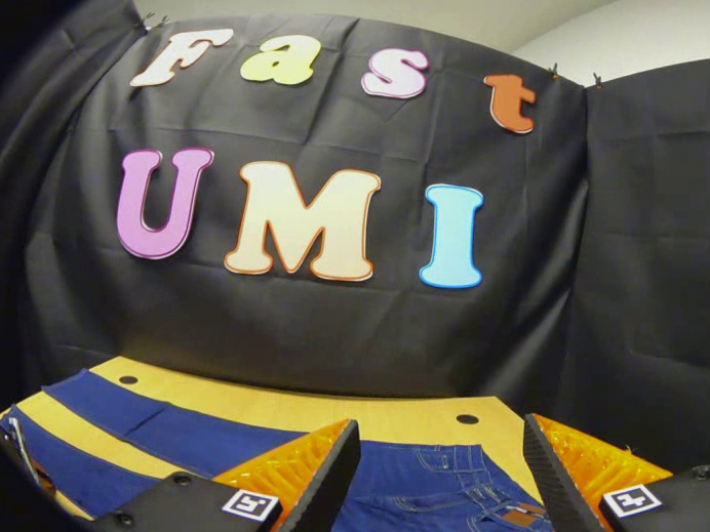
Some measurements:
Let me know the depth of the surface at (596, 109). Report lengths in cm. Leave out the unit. 84.5
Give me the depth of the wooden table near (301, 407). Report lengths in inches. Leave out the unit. 28.5
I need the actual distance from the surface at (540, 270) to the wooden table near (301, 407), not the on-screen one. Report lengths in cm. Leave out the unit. 81.2
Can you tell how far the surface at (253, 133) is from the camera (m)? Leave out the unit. 0.746
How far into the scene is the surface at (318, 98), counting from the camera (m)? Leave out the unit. 0.767
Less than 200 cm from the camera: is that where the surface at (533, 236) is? yes
